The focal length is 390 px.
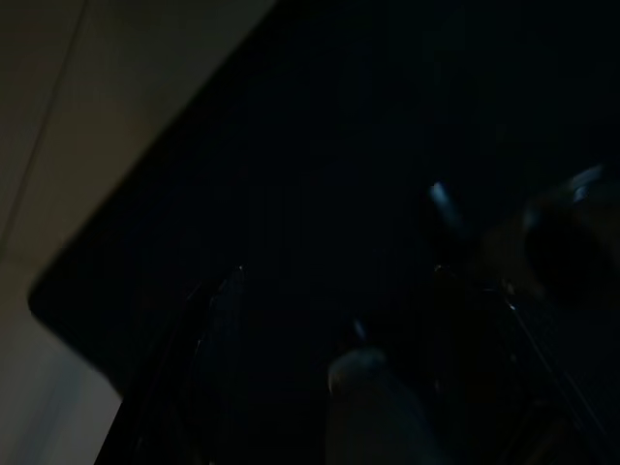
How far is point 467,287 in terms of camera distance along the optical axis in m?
0.086

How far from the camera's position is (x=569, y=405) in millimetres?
60

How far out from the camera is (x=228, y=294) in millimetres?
90

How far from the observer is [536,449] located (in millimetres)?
60
